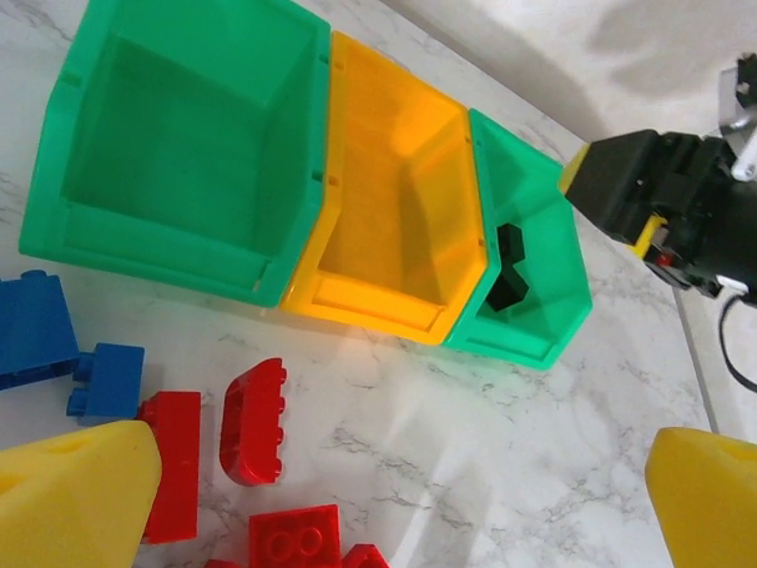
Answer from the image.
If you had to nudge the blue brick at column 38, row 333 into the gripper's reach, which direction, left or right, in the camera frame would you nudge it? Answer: right
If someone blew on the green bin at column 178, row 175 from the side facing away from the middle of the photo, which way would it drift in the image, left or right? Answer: right
